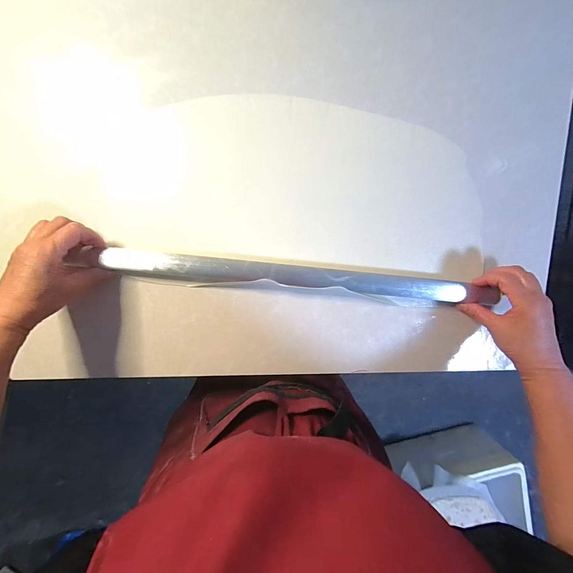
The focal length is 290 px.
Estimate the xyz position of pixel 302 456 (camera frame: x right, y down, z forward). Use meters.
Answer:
(0.014, 0.143, 0.246)

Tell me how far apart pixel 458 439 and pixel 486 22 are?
162.7cm

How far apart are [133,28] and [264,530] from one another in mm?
537

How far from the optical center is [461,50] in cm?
39.6

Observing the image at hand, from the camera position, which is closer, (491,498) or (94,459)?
(491,498)

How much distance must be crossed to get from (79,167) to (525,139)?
0.616 meters

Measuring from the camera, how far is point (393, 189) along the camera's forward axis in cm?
42.1

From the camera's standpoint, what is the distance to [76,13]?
0.362 meters

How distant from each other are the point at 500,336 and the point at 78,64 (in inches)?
25.36

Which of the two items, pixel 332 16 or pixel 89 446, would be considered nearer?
pixel 332 16

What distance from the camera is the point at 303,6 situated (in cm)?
37.5

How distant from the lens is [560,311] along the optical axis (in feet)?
2.149

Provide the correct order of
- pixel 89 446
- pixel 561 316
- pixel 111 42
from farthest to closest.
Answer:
pixel 89 446, pixel 561 316, pixel 111 42

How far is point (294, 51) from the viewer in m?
0.377

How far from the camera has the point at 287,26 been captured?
37.4 cm

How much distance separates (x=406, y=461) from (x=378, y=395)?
0.982 feet

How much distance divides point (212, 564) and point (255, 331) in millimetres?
288

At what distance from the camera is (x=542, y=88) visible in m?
0.407

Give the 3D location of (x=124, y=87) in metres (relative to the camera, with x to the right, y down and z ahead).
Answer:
(-0.204, -0.250, 0.369)

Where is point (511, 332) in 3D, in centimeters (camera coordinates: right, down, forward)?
(29.3, 6.0, 38.2)

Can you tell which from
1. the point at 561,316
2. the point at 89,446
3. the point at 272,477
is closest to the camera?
the point at 272,477

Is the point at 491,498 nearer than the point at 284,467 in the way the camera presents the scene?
No

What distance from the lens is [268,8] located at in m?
0.375
